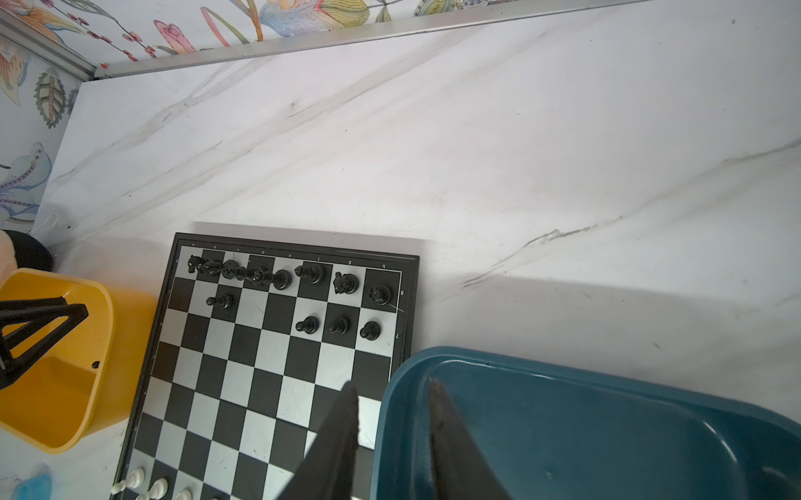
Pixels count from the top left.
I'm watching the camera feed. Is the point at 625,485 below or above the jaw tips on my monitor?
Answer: below
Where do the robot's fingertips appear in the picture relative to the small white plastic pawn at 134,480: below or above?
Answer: above
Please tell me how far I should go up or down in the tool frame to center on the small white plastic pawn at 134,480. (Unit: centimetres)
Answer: down: 25.8 cm
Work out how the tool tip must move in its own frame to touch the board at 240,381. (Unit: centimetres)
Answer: left: 15.0 cm, down: 16.5 cm and forward: 13.4 cm
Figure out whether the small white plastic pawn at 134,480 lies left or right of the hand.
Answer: left
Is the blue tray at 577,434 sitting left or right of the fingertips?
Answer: right
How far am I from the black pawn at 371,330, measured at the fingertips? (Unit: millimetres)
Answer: about 149 mm
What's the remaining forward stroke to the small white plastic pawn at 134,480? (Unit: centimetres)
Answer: about 9.5 cm
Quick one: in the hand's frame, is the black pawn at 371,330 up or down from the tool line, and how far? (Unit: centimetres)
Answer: down: 8.8 cm
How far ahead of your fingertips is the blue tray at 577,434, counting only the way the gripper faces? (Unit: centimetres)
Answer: about 6.3 cm
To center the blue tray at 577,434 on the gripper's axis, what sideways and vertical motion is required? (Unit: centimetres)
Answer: right: 14.4 cm and down: 13.3 cm
